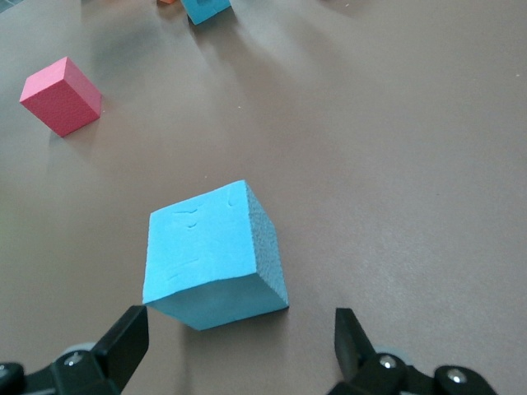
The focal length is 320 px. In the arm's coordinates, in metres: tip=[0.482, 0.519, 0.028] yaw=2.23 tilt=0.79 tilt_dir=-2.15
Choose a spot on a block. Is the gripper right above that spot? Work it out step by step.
Block: pixel (214, 256)
Going straight down, the gripper lands at: (267, 331)
Offset right in the image ≈ -0.009 m
Offset up in the image ≈ 0.025 m
Image right, in the arm's axes = (cos(yaw), sin(yaw)) = (cos(2.23), sin(2.23)) = (-0.612, 0.790)
Image up, in the arm's axes = (-sin(yaw), cos(yaw)) = (-0.790, -0.612)
Move = offset right × image right + offset up × image up = -0.009 × (-0.612, 0.790) + 0.025 × (-0.790, -0.612) = (-0.014, -0.022) m
Goal = tip + move = (0.482, 0.519) + (-0.014, -0.022) = (0.468, 0.497) m
Distance to move = √((-0.014)² + (-0.022)²) = 0.026 m
Lined up (within 0.02 m)? 0.026 ≥ 0.02, so no
